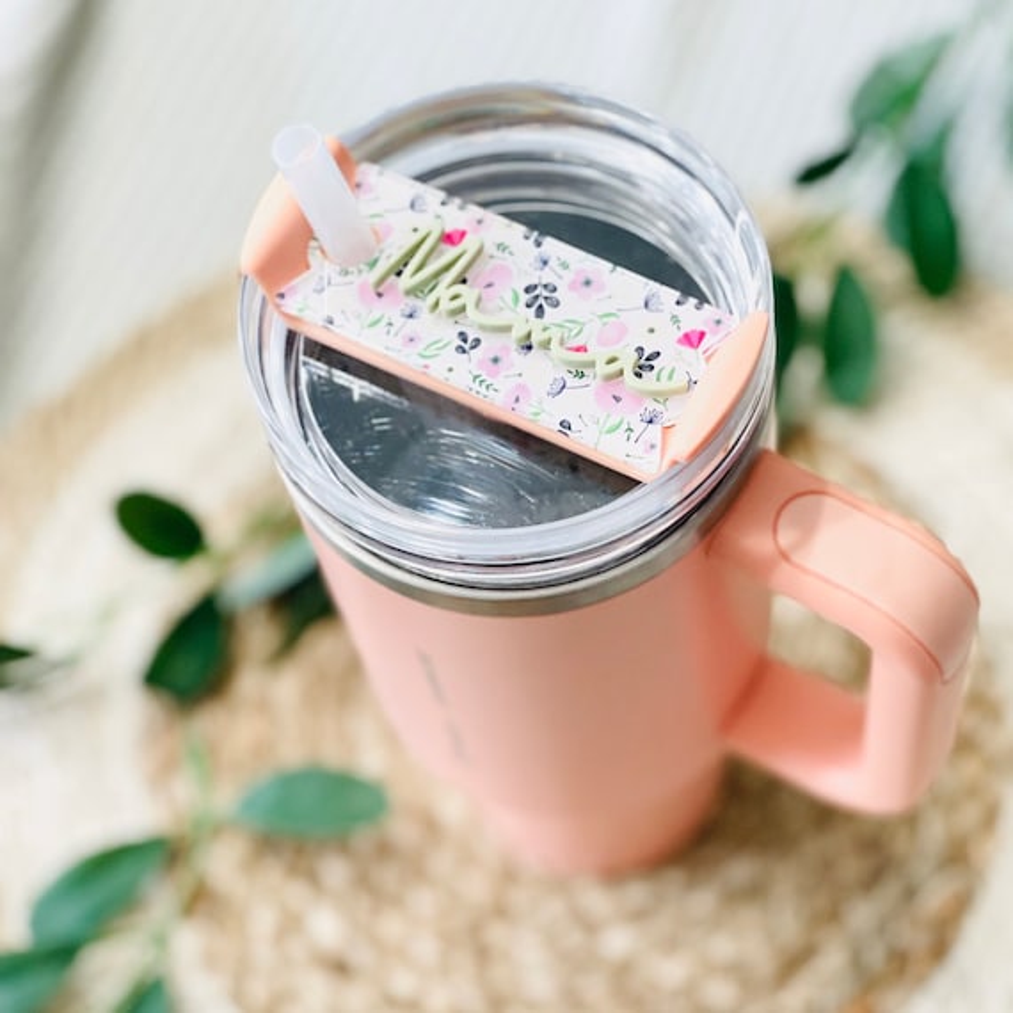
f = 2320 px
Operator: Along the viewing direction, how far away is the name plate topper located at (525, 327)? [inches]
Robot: Roughly 17.0 inches.
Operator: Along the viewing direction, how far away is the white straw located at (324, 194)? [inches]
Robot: Roughly 17.1 inches.
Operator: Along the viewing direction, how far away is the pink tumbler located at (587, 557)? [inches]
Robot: Roughly 16.7 inches.
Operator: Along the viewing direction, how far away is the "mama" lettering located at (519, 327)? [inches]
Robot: Roughly 17.0 inches.
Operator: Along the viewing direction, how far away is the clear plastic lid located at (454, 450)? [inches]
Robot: Roughly 17.4 inches.
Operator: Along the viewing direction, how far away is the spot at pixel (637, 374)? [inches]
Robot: Roughly 16.8 inches.
